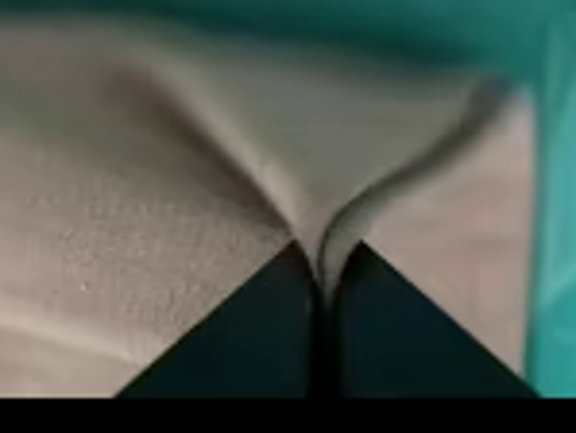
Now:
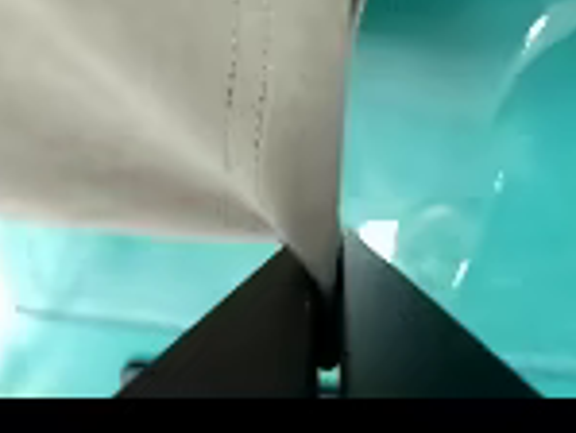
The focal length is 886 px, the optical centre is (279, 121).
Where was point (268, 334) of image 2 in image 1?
on the gripper
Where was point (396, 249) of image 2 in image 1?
out of view
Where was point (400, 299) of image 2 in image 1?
on the gripper
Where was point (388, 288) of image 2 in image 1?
on the gripper
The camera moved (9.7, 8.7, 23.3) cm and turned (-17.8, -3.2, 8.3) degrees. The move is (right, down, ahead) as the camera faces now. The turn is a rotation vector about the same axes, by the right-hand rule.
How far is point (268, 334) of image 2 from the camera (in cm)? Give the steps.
Same point in image 1: it moves with the camera, so can't triangulate
Depth by eye ≈ 12.0 cm
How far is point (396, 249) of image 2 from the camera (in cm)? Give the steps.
Same point in image 1: out of view, so can't triangulate
Depth by eye ≈ 27.7 cm
